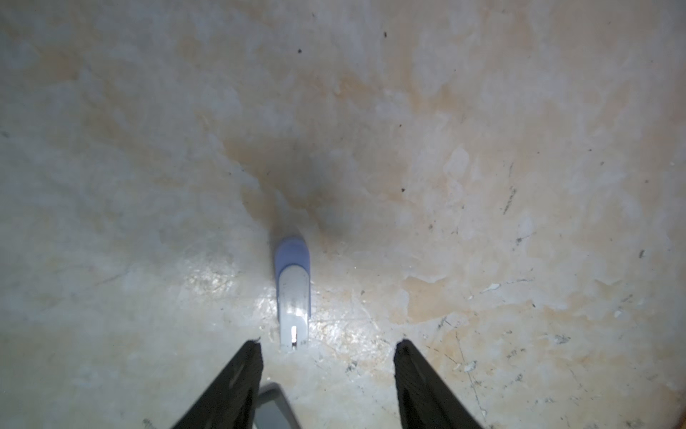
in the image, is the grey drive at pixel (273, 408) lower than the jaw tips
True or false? True.
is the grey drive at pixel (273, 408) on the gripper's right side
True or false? False.
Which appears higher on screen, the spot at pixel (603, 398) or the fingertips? The fingertips.
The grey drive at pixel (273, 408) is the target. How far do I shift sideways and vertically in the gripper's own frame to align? Left: 3.6 cm / down: 7.0 cm.
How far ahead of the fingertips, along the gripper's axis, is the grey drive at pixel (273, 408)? 1.5 cm.
